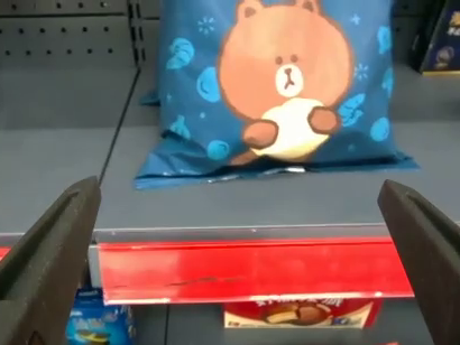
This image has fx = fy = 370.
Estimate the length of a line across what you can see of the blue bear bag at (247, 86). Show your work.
Real size ≈ 17.2 cm
Edge pixels: (158, 93), (392, 75)
Size in the image = sqrt((392 - 158)^2 + (93 - 75)^2) = 235 px
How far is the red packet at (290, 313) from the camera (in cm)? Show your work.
Real size ≈ 27.1 cm
Edge pixels: (224, 313), (376, 313)
Size in the image = 376 - 224 = 152 px
Depth = focal length * real size / size in the image = 370 * 27.1 / 152 = 66.0 cm
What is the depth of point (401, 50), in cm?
48.0
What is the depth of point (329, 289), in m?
0.25
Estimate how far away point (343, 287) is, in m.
0.25
